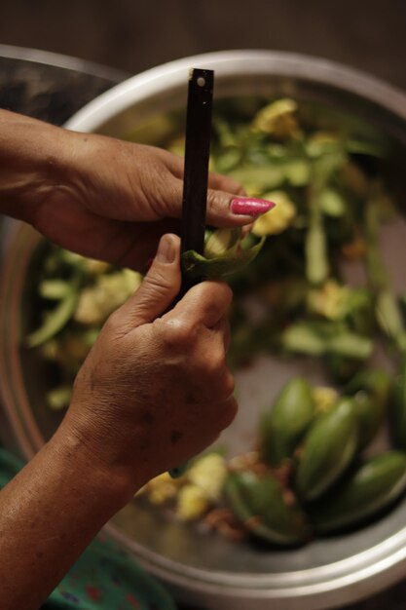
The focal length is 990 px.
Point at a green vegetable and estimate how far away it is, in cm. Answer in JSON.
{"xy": [327, 450], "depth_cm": 76.2}
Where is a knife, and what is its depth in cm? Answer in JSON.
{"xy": [196, 173], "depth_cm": 55.4}
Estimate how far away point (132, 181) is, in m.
0.621
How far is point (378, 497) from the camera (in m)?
0.781
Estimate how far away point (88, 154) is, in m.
0.629
